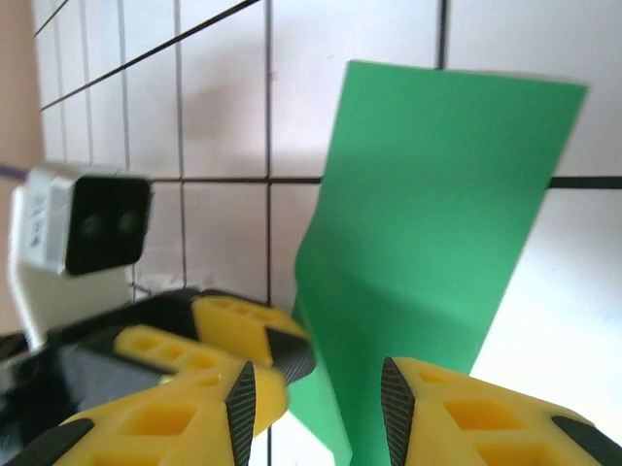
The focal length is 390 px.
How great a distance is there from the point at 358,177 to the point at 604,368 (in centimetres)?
11.2

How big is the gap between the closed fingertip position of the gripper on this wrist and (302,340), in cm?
7.0

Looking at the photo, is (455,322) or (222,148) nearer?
(455,322)

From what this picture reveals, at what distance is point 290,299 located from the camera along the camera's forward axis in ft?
0.70

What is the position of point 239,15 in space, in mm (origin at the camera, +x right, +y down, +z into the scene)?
(-41, -129, 221)

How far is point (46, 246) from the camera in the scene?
14.4cm

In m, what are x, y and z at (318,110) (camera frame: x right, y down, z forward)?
(0.004, -0.062, 0.187)

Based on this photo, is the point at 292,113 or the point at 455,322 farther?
the point at 292,113

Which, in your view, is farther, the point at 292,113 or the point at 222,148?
the point at 222,148

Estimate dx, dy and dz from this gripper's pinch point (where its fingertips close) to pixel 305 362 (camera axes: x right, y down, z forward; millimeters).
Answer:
(-4, 18, 68)

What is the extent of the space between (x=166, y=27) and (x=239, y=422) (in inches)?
11.51

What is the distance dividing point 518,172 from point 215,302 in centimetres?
14.0

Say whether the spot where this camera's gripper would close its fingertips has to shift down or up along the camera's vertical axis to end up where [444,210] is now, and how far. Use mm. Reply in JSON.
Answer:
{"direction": "up", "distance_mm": 45}

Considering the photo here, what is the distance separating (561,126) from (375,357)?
117 mm

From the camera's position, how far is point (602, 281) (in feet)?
0.38

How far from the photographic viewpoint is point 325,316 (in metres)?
0.20

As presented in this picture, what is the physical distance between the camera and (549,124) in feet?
0.40

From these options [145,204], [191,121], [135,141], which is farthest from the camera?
[135,141]

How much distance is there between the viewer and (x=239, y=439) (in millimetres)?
83

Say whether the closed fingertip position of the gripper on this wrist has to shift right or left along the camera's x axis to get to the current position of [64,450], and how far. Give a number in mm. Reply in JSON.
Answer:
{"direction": "left", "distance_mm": 39}

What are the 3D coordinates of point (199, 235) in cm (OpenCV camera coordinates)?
(-7.9, -0.1, 27.4)

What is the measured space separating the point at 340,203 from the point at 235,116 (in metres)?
0.10

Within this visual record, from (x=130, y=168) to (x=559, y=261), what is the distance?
340 mm

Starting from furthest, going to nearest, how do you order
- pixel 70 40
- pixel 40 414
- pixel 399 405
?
pixel 70 40 → pixel 40 414 → pixel 399 405

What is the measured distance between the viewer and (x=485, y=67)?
13.2cm

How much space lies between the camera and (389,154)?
16.2cm

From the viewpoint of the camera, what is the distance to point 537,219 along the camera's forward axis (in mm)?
126
